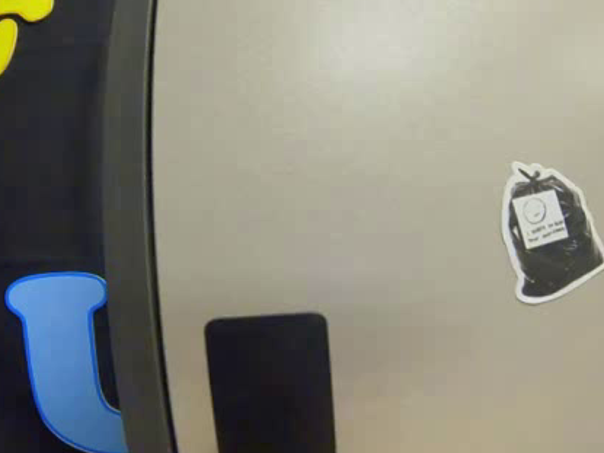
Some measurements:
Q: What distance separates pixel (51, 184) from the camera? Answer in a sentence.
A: In this image, the depth of pixel (51, 184) is roughly 607 mm.
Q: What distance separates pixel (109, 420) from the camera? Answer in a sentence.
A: In this image, the depth of pixel (109, 420) is roughly 527 mm.
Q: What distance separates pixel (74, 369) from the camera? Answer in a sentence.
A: In this image, the depth of pixel (74, 369) is roughly 548 mm.
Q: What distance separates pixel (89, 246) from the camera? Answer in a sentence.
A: In this image, the depth of pixel (89, 246) is roughly 600 mm.
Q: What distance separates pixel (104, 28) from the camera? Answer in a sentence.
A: In this image, the depth of pixel (104, 28) is roughly 647 mm.
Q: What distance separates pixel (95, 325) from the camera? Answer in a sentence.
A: In this image, the depth of pixel (95, 325) is roughly 566 mm.
